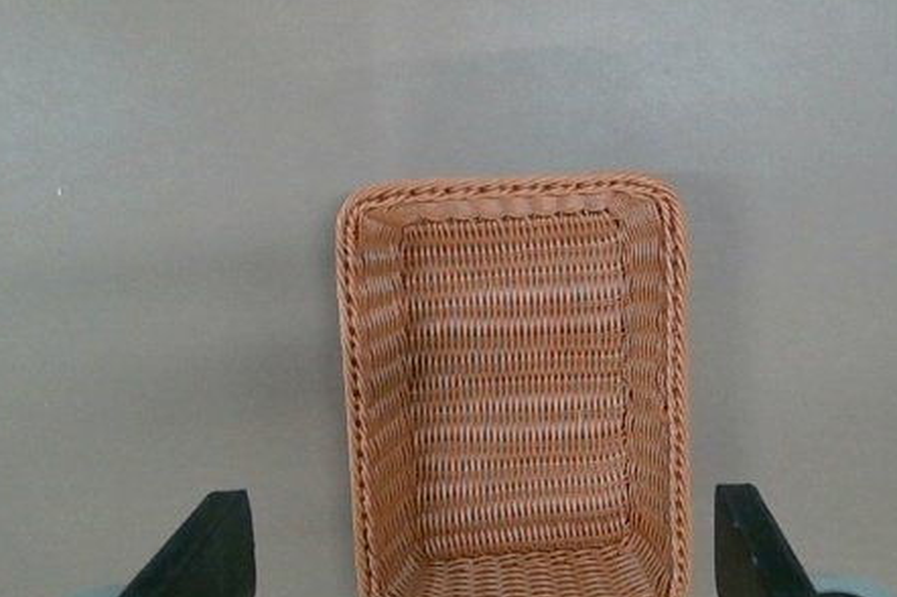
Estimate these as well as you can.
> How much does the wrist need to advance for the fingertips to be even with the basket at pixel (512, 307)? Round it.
0.43 m.
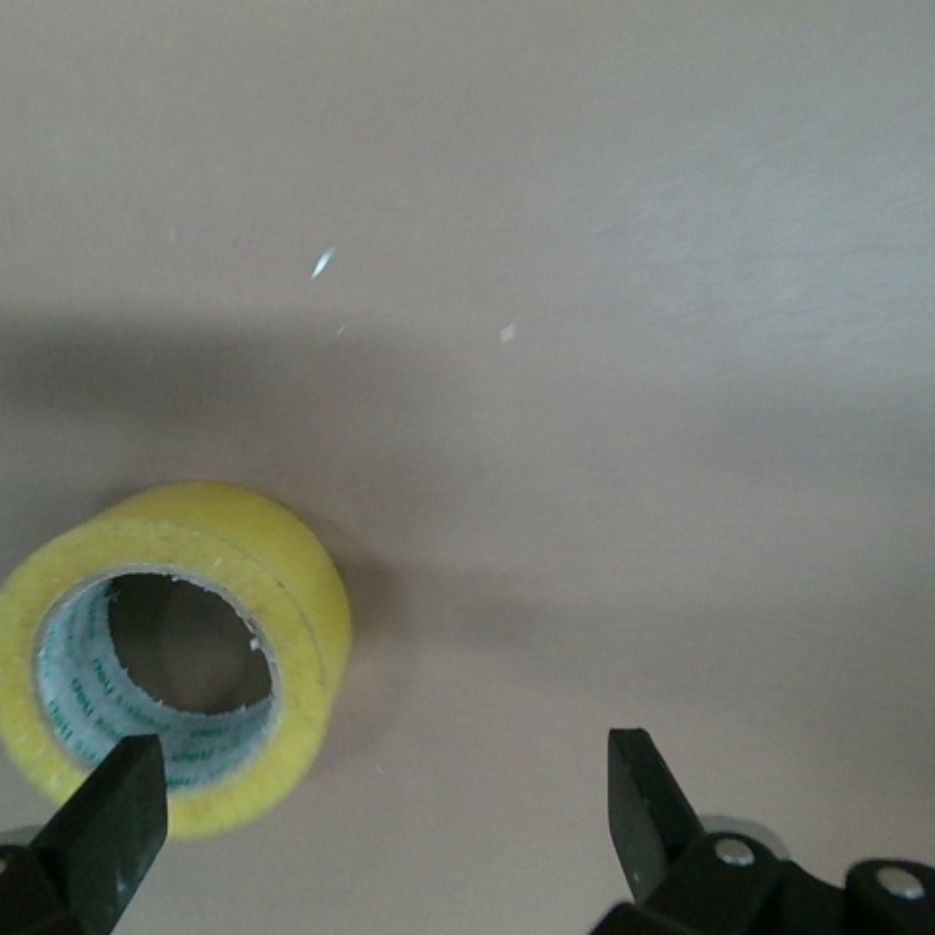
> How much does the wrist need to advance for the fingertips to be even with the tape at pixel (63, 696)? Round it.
0.08 m.
